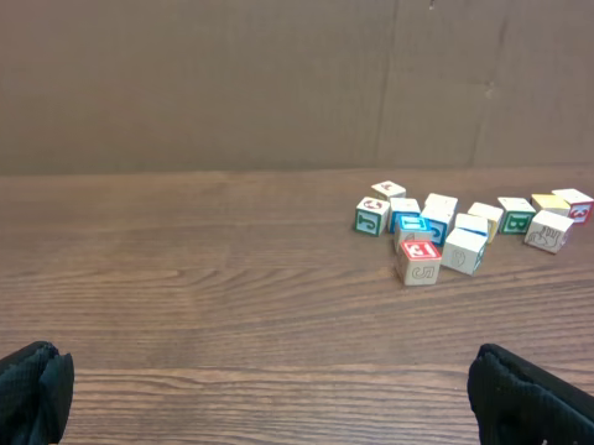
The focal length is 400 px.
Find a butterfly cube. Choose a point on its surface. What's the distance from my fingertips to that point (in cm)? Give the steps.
Where the fingertips would meet: at (252, 365), depth: about 9.5 cm
Butterfly cube: at (420, 255), depth: about 35.6 cm
Forward = object depth - fingertip depth = 35.6 - 9.5 = 26.1 cm
Right of the fingertips: about 14.6 cm
Down from the fingertips: about -0.5 cm
Total distance = sqrt(forward^2 + right^2 + down^2) = sqrt(26.1^2 + 14.6^2 + (-0.5)^2) = 29.9 cm
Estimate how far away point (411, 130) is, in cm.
58.3
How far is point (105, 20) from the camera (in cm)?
52.0
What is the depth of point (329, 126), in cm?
58.4
